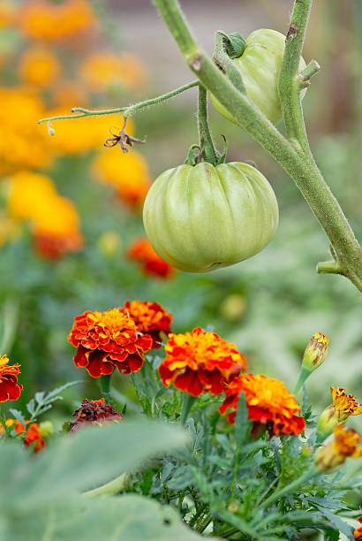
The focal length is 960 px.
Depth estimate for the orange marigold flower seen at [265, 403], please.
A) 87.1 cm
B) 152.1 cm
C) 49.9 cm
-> C)
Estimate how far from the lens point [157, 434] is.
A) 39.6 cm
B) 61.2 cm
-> A)
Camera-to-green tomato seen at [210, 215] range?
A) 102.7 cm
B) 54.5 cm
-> B)
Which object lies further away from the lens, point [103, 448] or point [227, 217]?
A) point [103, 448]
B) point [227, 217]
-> B)
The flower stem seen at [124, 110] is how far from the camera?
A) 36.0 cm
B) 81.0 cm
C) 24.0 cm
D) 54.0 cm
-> D)
